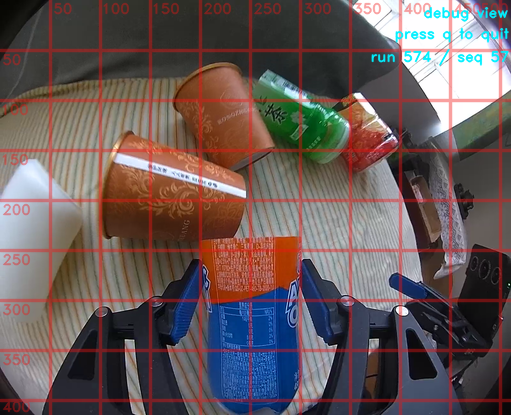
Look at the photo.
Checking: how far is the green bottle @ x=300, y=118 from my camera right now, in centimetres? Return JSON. {"result_cm": 18.4}
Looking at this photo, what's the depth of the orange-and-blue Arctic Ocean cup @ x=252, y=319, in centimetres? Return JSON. {"result_cm": 9.0}
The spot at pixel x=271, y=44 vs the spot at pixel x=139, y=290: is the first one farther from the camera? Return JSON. {"result": true}
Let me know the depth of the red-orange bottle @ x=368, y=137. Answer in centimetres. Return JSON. {"result_cm": 20.9}
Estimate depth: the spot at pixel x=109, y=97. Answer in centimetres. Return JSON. {"result_cm": 15.6}
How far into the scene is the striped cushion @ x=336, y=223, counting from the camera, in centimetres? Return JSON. {"result_cm": 22.0}
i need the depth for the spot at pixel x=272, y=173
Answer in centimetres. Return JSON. {"result_cm": 20.6}
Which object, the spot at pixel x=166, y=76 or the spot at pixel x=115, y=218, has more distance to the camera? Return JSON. {"result": "spot at pixel x=166, y=76"}
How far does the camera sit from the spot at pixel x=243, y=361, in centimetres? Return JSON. {"result_cm": 8.3}
